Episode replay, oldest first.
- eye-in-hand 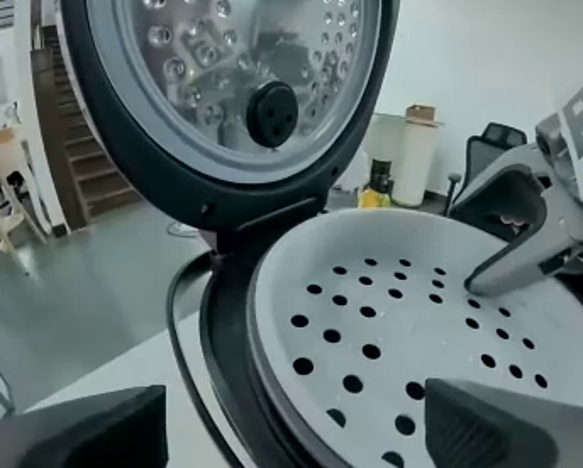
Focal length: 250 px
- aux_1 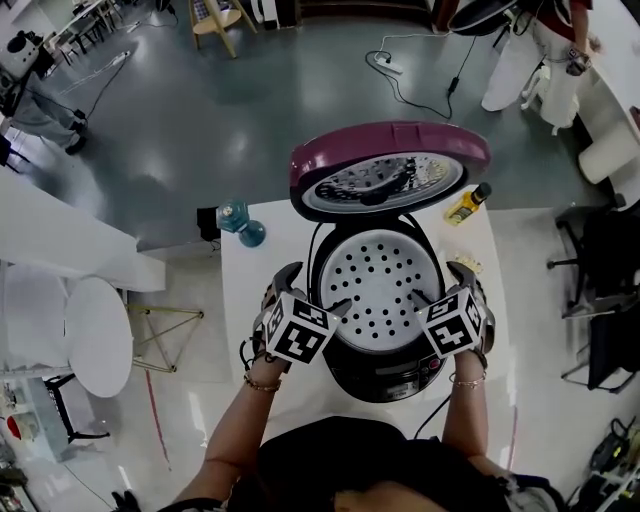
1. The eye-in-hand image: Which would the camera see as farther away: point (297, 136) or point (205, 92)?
point (297, 136)
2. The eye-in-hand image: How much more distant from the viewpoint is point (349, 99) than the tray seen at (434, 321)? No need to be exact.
~9cm
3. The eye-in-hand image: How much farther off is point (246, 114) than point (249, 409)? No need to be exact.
~8cm
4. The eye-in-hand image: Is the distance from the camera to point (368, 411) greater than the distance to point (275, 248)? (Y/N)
N
